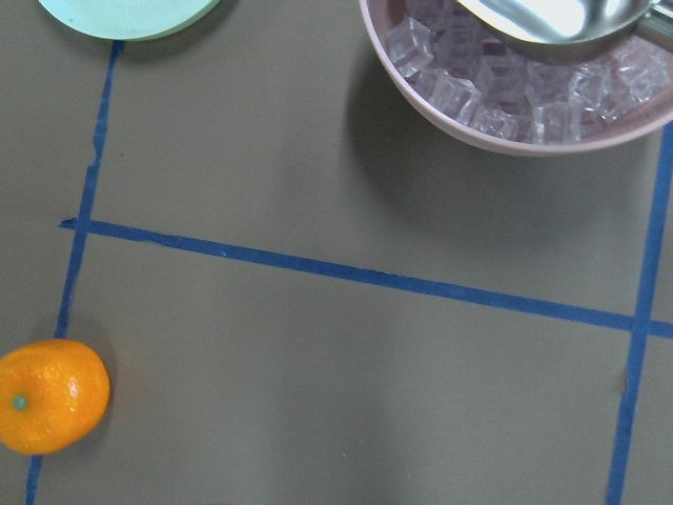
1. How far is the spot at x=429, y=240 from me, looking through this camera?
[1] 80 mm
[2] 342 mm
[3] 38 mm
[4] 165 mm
2
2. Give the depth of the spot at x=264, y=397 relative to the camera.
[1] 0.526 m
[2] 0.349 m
2
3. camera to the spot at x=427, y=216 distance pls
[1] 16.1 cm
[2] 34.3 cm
2
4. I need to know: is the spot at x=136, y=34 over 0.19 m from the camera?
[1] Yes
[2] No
1
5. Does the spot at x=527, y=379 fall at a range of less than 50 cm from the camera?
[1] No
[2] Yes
2
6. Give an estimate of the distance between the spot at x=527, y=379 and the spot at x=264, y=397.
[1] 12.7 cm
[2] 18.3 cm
2
